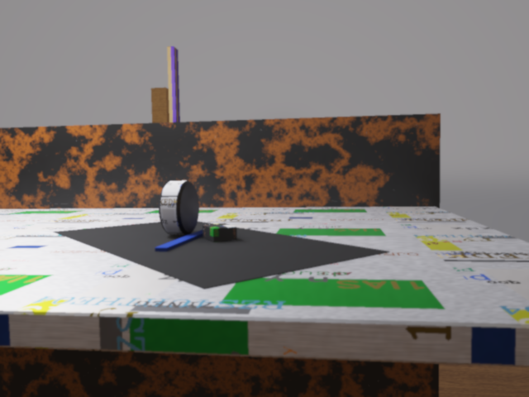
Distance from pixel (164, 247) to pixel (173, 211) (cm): 11.2
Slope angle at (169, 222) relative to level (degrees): 65
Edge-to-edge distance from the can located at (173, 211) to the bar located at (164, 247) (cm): 0.9
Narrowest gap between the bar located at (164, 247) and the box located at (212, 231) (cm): 0.5
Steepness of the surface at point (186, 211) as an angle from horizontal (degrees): 90
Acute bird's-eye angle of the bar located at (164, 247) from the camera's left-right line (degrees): 77
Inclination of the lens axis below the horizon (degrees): 4
